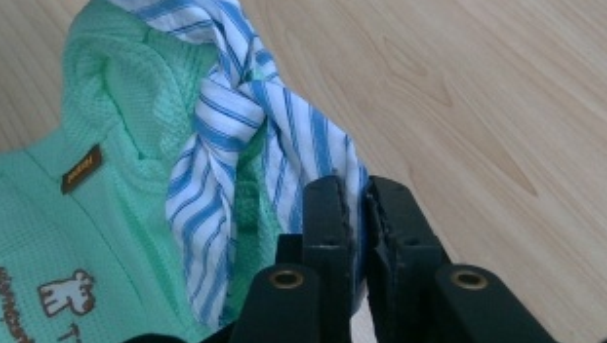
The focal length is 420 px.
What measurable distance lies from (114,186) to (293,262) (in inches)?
6.13

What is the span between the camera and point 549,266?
0.715 ft

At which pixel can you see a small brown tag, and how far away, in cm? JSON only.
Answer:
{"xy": [80, 168], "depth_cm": 21.5}

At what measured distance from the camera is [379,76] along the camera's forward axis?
0.257 metres

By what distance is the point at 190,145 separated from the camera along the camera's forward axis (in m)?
0.106

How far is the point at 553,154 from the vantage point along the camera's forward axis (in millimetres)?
244

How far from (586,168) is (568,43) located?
9.1 cm

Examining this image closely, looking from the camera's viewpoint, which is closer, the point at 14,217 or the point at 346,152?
the point at 346,152

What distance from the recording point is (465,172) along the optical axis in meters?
0.236

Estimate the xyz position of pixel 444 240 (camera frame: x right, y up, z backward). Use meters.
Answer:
(0.074, -0.037, -0.220)

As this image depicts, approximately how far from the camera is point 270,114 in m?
0.099

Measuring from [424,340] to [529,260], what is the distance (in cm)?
17.4

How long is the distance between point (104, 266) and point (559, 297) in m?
0.225

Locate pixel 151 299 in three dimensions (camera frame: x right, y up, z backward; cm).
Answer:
(-6.8, -5.7, -18.9)

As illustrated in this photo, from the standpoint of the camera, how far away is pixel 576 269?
21.8 centimetres

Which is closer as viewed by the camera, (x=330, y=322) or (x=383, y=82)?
(x=330, y=322)

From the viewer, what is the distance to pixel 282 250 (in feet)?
0.267

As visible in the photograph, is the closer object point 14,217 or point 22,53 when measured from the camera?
point 14,217
